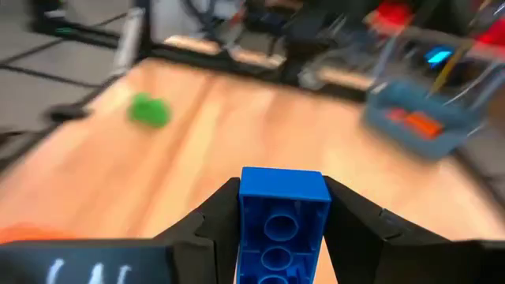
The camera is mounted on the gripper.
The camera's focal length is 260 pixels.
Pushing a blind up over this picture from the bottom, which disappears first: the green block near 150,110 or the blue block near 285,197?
the blue block
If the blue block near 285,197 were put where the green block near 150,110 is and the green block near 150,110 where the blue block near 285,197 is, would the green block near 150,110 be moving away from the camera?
no
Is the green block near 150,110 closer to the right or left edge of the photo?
left
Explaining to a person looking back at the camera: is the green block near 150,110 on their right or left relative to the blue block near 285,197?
right
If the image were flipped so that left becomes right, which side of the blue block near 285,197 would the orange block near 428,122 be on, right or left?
left
